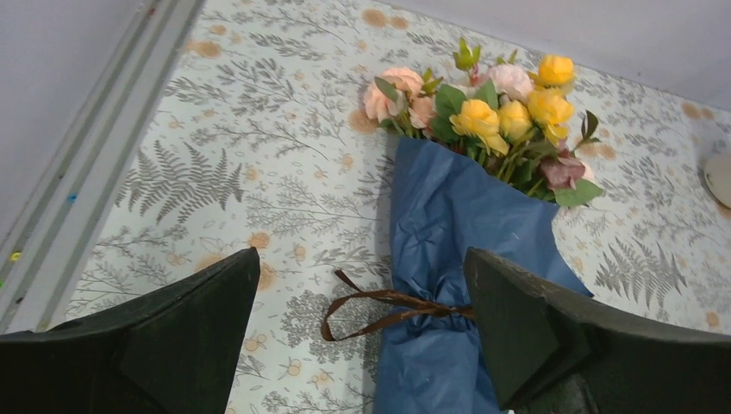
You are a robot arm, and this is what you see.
The spot at (x=363, y=177) or the spot at (x=634, y=334): which one is farther away from the camera?
=> spot at (x=363, y=177)
Let me check the distance from the spot at (x=634, y=334) to the spot at (x=320, y=166). Measure in centimetres. A rough figure will do.
=> 41
Estimate depth: the spot at (x=360, y=93). Measure in centimetres. A rough figure will do.
=> 51
